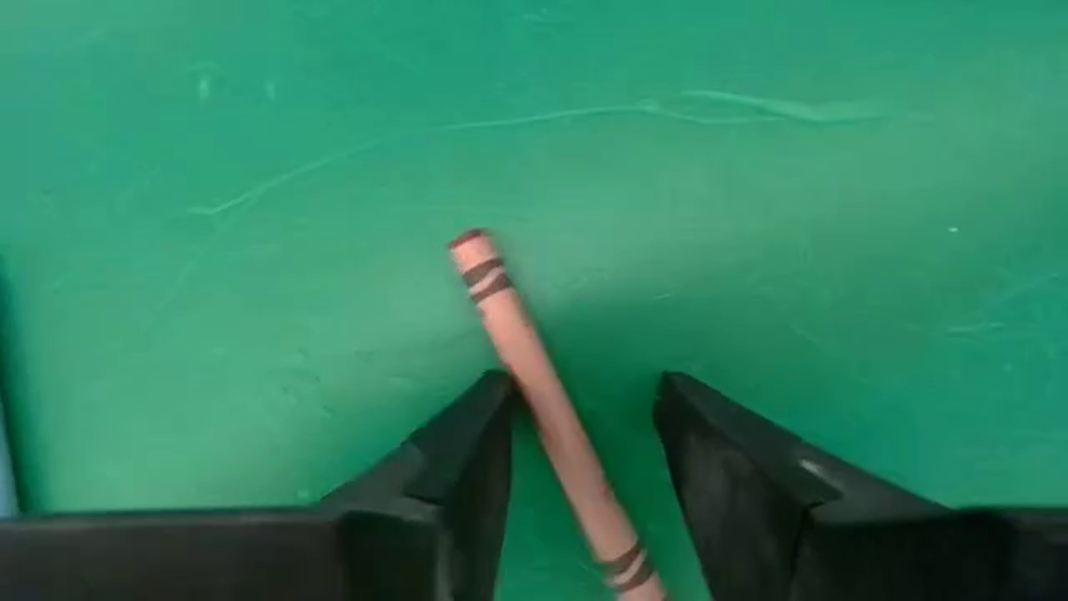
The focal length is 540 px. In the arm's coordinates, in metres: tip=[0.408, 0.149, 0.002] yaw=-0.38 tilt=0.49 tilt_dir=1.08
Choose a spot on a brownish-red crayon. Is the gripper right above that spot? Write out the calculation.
Brownish-red crayon: pixel (526, 361)
Going straight down, the gripper lands at: (588, 399)
Offset right in the picture ≈ -0.013 m
Offset up in the picture ≈ 0.008 m
Picture right, in the arm's axes = (cos(yaw), sin(yaw)) = (cos(-0.38), sin(-0.38)) = (0.929, -0.371)
Picture up, in the arm's axes = (-sin(yaw), cos(yaw)) = (0.371, 0.929)
Move = offset right × picture right + offset up × picture up = -0.013 × (0.929, -0.371) + 0.008 × (0.371, 0.929) = (-0.009, 0.012) m
New position = tip + move = (0.408, 0.149) + (-0.009, 0.012) = (0.399, 0.161) m
Distance to move = √((-0.009)² + 0.012²) = 0.015 m
Lined up (within 0.02 m)? 0.015 < 0.02, so yes
